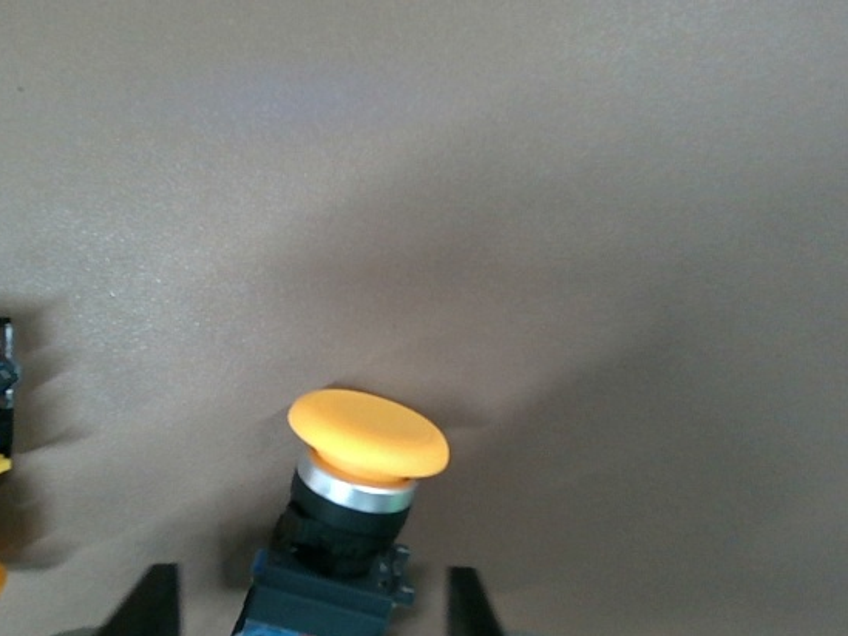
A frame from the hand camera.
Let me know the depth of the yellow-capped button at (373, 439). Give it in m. 0.134
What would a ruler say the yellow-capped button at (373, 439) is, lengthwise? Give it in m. 0.038
